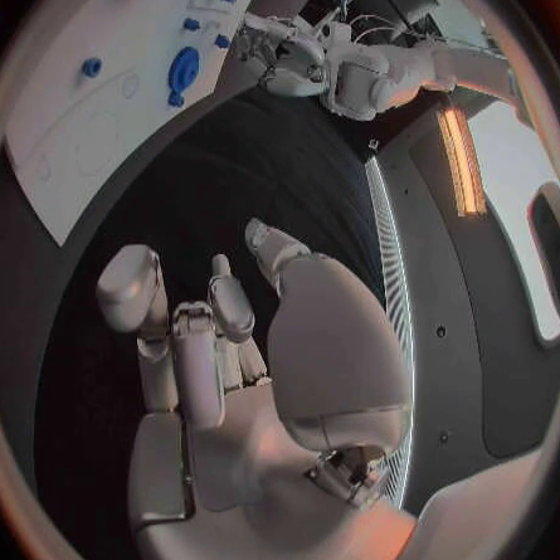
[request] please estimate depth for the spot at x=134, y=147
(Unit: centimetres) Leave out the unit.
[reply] 16.6
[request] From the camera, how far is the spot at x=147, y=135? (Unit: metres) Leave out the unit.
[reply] 0.179
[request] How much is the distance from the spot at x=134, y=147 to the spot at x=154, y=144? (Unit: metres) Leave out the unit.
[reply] 0.063
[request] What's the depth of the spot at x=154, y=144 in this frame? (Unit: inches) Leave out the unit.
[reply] 8.5
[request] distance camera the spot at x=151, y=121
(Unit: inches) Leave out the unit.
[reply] 6.7
